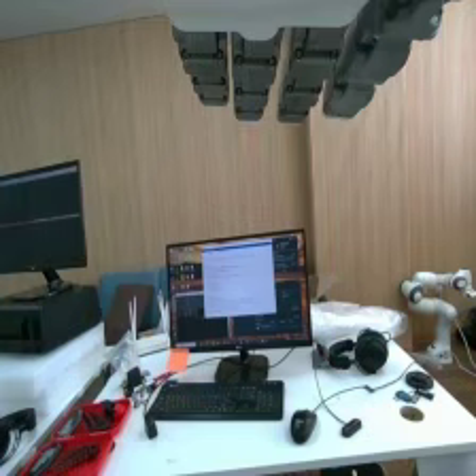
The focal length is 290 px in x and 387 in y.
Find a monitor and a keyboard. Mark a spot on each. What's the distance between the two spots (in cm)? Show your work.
Monitor: at (239, 287), depth ≈ 108.9 cm
Keyboard: at (213, 400), depth ≈ 94.9 cm
Difference across the image ≈ 27.3 cm
Depth difference = 108.9 − 94.9 = 14.0 cm
Distance = √(difference across the image² + depth difference²) = √(27.3² + 14.0²) = 30.7 cm
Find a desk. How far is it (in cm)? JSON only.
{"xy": [239, 436], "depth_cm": 82.0}
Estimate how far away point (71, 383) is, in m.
1.118
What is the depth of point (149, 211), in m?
2.714
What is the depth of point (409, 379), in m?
0.935
